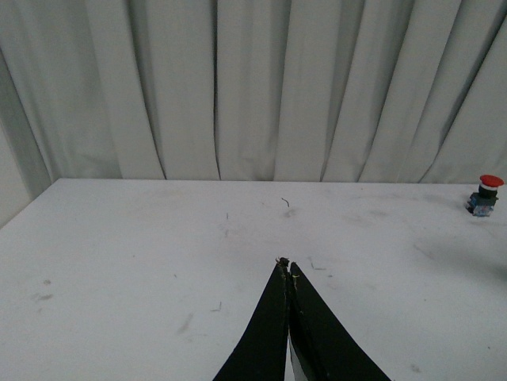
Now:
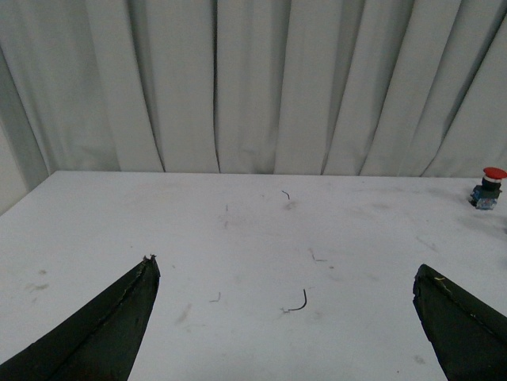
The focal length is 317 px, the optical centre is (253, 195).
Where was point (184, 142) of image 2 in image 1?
[185, 150]
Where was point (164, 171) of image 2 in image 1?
[165, 178]
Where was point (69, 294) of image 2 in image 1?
[73, 304]
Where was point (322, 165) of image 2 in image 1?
[321, 172]
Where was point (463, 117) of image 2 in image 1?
[460, 124]
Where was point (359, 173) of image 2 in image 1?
[357, 180]
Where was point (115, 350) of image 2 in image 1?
on the gripper
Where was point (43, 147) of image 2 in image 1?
[45, 155]
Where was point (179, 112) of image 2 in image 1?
[180, 121]
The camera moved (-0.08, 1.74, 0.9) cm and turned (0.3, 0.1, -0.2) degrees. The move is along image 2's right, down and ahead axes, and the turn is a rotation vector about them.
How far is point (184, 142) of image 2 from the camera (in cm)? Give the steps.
In image 1: (185, 150)
Lens distortion: small
Without the rotation = (185, 150) rotated by (-0.3, -0.1, 0.2) degrees = (185, 151)
Disparity in y = 151 - 142 = 9 px, too small to triangulate
Depth by eye ≈ 65.1 cm
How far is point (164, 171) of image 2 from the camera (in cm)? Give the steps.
In image 1: (165, 178)
Lens distortion: small
Without the rotation = (165, 178) rotated by (-0.3, -0.1, 0.2) degrees = (164, 179)
Disparity in y = 179 - 171 = 8 px, too small to triangulate
Depth by eye ≈ 70.2 cm
